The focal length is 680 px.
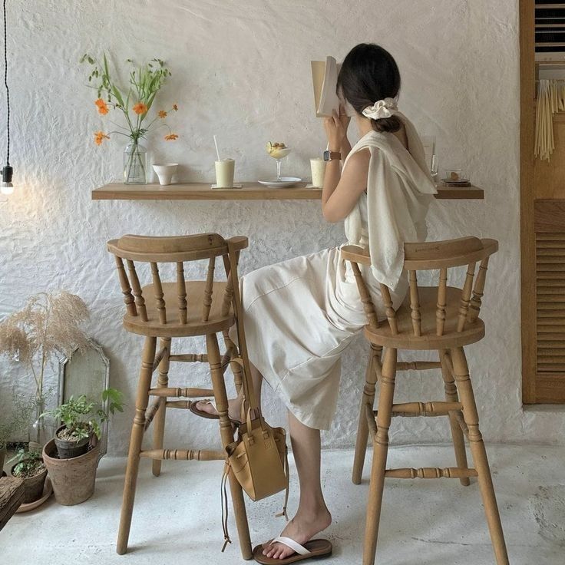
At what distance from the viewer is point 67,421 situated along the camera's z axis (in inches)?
96.8

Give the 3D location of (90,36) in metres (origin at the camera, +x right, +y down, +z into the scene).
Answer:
(-0.73, -0.94, 2.59)

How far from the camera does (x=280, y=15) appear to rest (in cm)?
259

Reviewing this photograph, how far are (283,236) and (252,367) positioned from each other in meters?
0.63

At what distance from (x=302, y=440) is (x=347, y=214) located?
74 centimetres

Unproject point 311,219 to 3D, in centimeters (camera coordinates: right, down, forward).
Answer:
(11, -25, 271)

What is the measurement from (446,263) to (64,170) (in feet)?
5.18

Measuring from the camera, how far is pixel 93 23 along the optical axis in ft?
8.47

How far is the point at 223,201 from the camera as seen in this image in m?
2.69

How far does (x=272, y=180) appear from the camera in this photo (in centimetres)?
264

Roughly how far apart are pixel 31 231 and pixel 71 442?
0.86 m

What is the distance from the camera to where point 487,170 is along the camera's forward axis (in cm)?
268

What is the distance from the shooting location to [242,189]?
2.42m

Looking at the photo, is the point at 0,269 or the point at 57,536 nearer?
the point at 57,536

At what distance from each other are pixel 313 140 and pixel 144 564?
163cm

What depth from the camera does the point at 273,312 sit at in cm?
219

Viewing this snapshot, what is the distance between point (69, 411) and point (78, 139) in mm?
1043

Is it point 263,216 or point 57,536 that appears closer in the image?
point 57,536

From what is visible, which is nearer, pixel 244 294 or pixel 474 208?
pixel 244 294

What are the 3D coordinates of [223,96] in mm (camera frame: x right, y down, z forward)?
(-230, -721, 2635)

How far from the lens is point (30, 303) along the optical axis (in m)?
2.55
